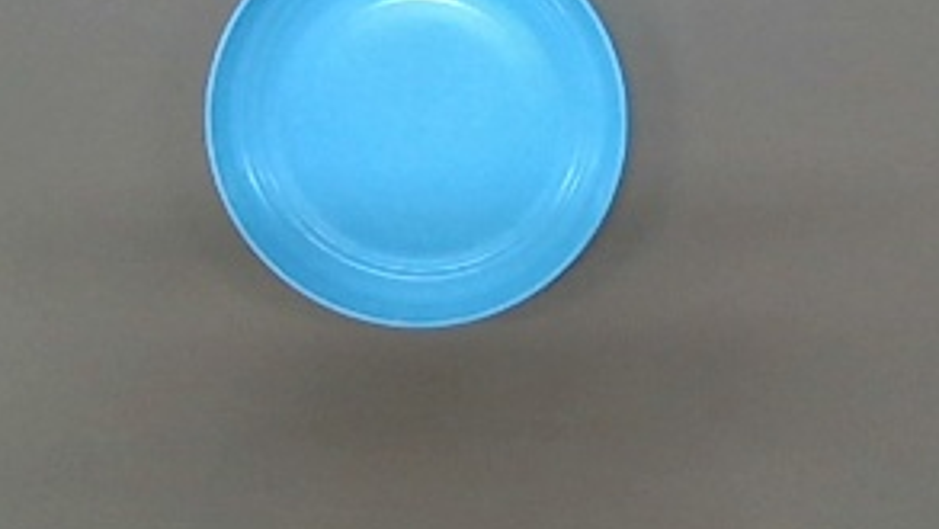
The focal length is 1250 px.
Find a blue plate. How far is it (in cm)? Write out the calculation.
Position in the image: (415, 117)
Edges: (206, 120), (626, 120)
Apparent span = 626 - 206 = 420 px
True span ≈ 19.8 cm
Depth = focal length * true span / apparent span = 1250 * 19.8 / 420 = 58.9 cm
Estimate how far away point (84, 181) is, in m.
0.61
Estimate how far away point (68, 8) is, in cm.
60.1
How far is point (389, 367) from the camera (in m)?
0.63
